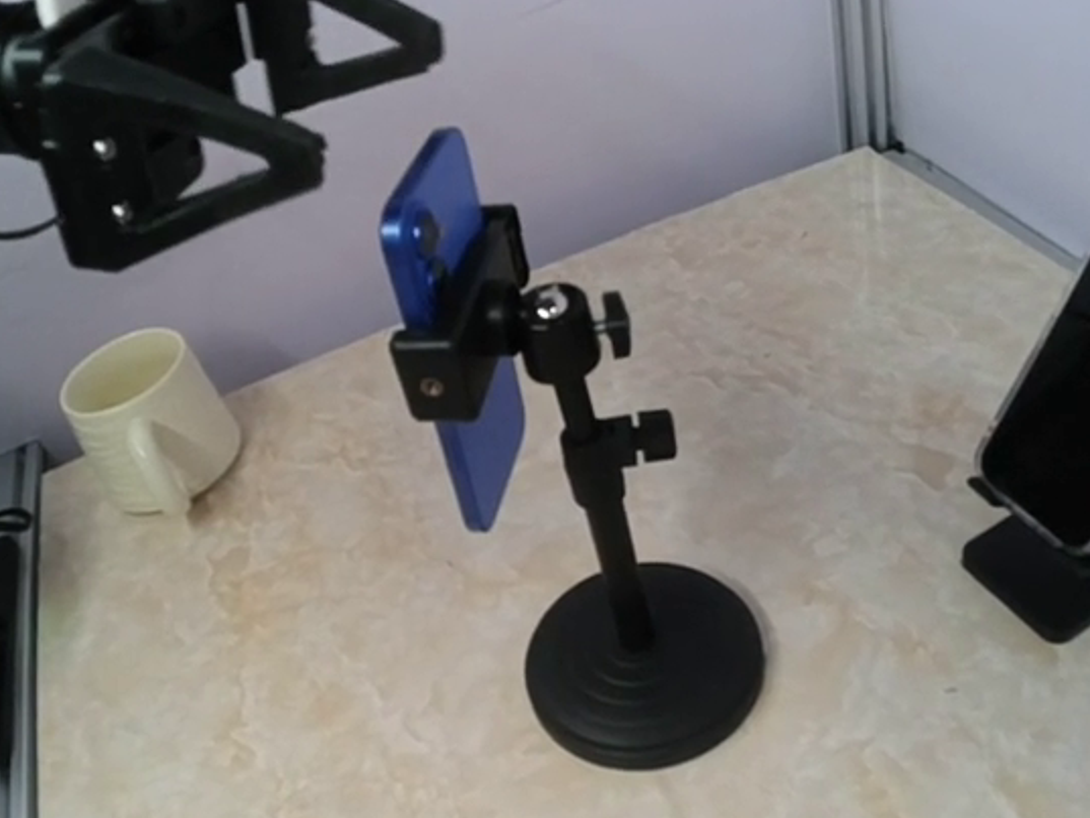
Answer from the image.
Looking at the cream mug seen at 153,423, how wide is it? 9.4 cm.
How far is the blue-edged phone seen at 433,220 located from the stand seen at 644,666? 23.6 cm.
For the cream mug seen at 153,423 and the blue-edged phone seen at 433,220, whose distance to the camera is larger? The cream mug.
